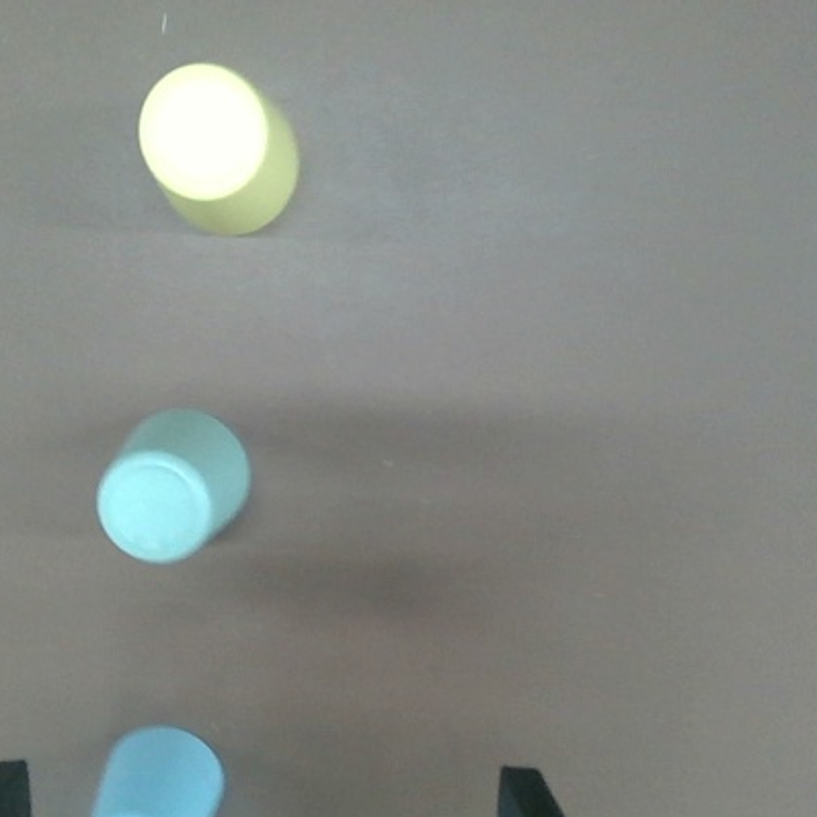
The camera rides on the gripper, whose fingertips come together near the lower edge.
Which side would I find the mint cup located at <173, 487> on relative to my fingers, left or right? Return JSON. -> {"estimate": "left"}
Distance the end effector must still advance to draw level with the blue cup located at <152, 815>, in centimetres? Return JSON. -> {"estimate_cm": 26.0}
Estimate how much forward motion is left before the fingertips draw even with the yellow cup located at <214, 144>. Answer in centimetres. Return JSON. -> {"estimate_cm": 20.5}
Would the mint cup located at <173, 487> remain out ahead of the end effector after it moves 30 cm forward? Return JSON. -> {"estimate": false}
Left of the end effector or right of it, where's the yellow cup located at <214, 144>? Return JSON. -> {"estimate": "left"}
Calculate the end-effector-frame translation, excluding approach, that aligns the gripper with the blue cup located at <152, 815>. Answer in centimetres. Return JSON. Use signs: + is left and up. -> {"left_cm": 8.2, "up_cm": -14.8}
